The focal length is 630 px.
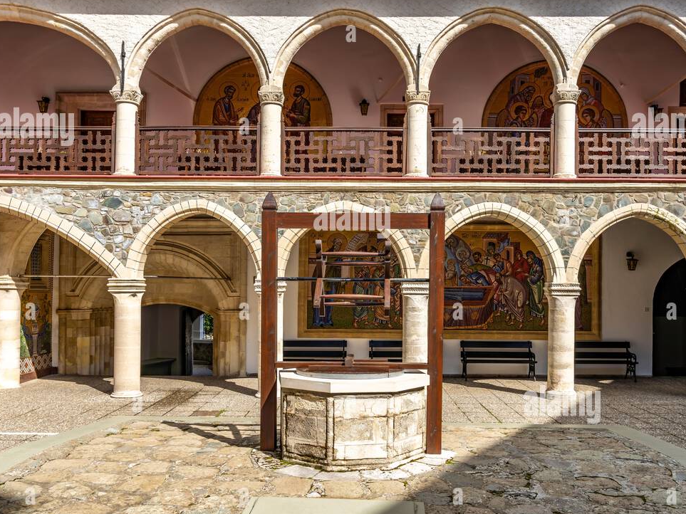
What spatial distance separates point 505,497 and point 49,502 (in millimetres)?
3745

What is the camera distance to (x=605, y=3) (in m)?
9.82

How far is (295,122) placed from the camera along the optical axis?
1246 cm

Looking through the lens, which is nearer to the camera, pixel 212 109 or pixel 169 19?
pixel 169 19

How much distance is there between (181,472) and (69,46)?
9422 mm

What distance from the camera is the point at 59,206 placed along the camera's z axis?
32.5 ft

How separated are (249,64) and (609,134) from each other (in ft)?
24.0

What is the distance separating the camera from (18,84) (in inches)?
480

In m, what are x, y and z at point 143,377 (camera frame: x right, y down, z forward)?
(-3.77, 2.28, 11.93)

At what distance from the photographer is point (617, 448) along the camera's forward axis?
22.8 feet

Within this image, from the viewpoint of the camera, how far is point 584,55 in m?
9.87

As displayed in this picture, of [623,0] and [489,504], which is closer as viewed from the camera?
[489,504]

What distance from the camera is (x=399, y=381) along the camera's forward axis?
6049 mm

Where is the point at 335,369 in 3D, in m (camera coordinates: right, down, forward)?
(-0.07, 1.15, 6.45)

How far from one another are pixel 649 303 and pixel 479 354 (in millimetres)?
3617

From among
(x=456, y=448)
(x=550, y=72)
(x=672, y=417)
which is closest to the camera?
(x=456, y=448)

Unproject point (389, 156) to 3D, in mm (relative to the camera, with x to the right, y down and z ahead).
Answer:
(751, -1634, 10150)

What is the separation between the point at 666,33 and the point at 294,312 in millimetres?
8154

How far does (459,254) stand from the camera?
12.4 m

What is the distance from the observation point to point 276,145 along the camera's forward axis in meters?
10.0

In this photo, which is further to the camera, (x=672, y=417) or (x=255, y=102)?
(x=255, y=102)

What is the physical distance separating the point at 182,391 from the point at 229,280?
2541mm

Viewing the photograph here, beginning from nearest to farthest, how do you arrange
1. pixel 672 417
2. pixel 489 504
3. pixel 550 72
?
pixel 489 504 → pixel 672 417 → pixel 550 72
